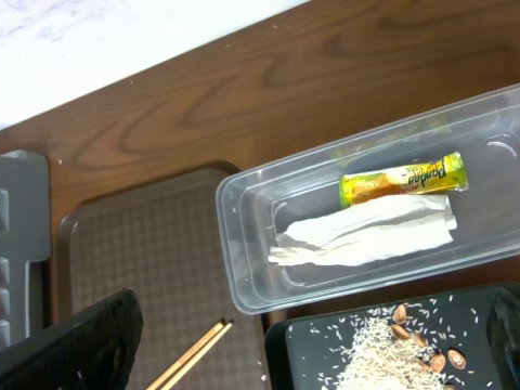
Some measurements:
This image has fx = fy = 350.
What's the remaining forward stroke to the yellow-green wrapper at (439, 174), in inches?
11 in.
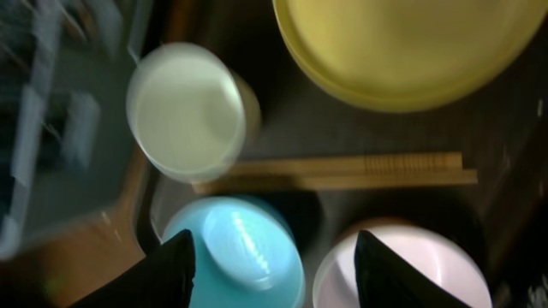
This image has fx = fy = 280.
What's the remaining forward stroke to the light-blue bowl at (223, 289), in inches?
5 in.
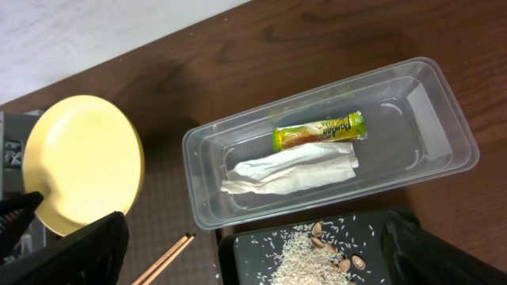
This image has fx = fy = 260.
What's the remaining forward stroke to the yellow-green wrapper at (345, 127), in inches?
11 in.
